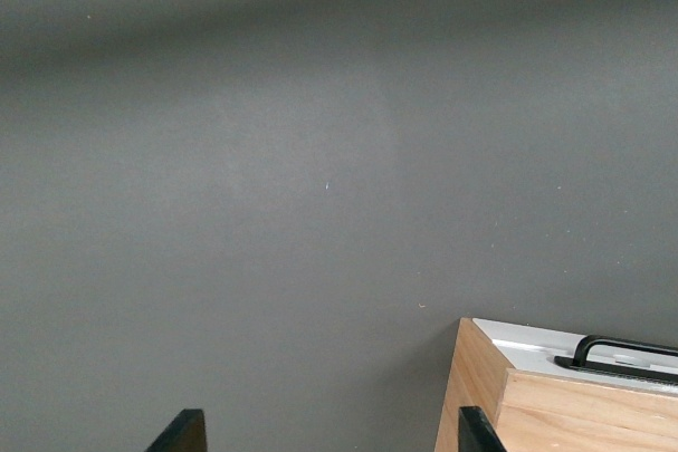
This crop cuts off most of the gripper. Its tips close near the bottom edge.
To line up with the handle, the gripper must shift right.
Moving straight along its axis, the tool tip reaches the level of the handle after 28 centimetres.
